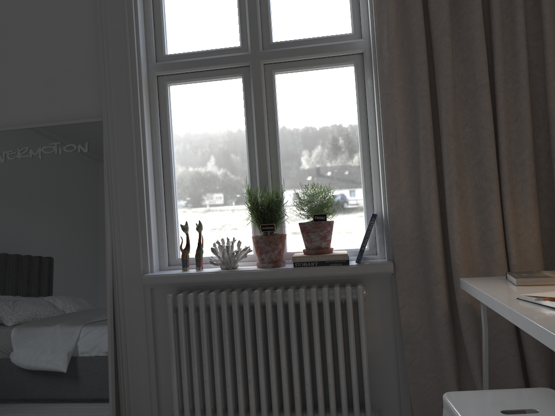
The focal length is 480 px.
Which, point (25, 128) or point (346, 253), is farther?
point (25, 128)

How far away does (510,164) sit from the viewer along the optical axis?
6.11 feet

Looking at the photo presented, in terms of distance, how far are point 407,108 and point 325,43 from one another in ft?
1.71

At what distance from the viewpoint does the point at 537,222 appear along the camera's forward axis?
72.4 inches

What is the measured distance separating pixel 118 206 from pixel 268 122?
2.58ft

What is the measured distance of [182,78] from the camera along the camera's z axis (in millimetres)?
2286

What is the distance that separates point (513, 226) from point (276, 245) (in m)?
0.94

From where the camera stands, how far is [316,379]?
209 centimetres

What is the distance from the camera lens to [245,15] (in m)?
2.25

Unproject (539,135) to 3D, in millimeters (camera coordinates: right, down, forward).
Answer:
(1039, -281, 1909)

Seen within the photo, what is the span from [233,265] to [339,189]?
23.1 inches

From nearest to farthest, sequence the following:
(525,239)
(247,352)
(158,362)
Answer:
(525,239)
(247,352)
(158,362)

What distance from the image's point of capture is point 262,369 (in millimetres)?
1990

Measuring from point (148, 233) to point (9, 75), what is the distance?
1.03 m

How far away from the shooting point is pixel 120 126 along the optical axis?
2.20 meters

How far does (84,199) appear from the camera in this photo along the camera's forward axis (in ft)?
7.22

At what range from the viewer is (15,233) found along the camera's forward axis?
2.24m

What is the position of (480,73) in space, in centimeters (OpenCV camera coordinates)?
(79, -52, 187)

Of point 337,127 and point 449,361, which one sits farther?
point 337,127

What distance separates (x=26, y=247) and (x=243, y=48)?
136cm

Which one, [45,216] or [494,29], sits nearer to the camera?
[494,29]

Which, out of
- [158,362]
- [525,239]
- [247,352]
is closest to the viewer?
[525,239]

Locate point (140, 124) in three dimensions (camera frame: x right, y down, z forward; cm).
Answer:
(-63, -37, 219)
